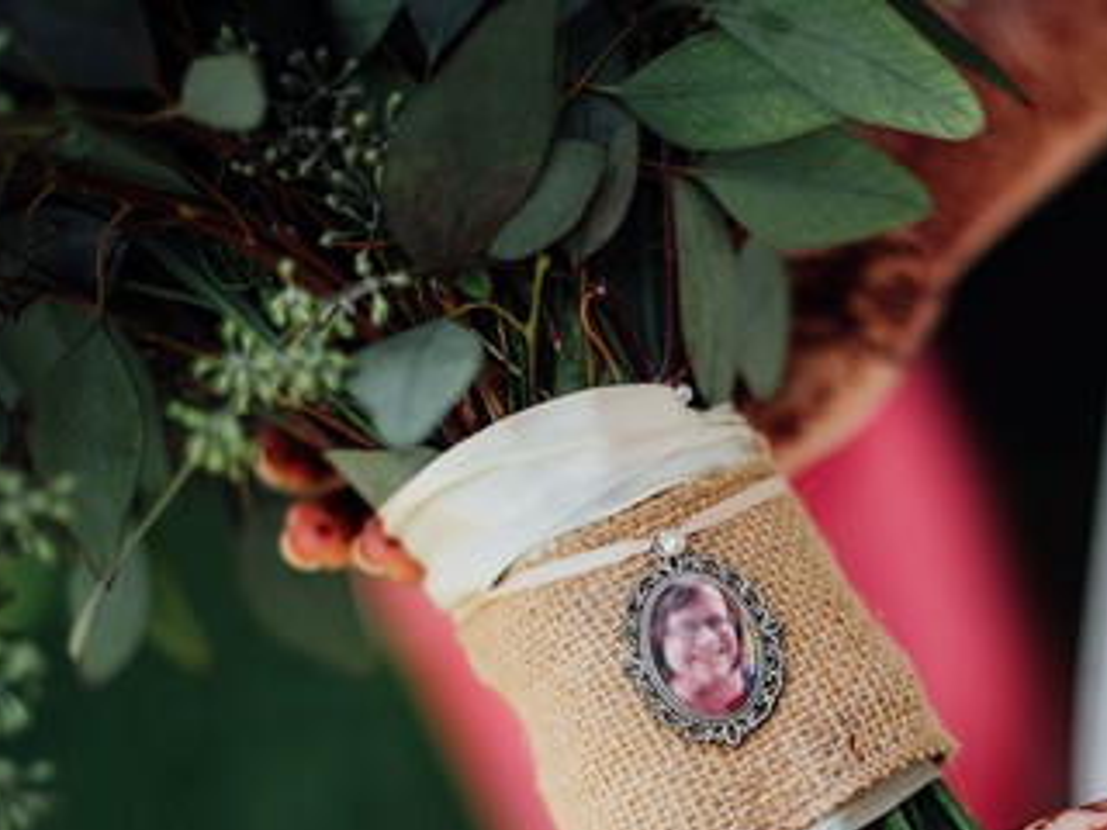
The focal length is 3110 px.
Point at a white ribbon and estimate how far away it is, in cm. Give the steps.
Pixel: (551, 478)
Endpoints: (399, 541), (731, 409)
Apparent span = √((731 - 399)² + (541 - 409)²) = 357 px
True span ≈ 7.1 cm
Distance from the camera = focal length × true span / apparent span = 3110 × 7.1 / 357 = 61.9 cm
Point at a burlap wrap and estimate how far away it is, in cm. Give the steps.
Pixel: (665, 776)
Endpoints: (531, 741), (904, 662)
Apparent span = √((904 - 531)² + (741 - 662)²) = 381 px
True span ≈ 7.6 cm
Distance from the camera = focal length × true span / apparent span = 3110 × 7.6 / 381 = 62.0 cm
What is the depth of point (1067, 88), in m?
0.751
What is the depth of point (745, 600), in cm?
61.8
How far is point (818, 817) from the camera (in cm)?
61.8
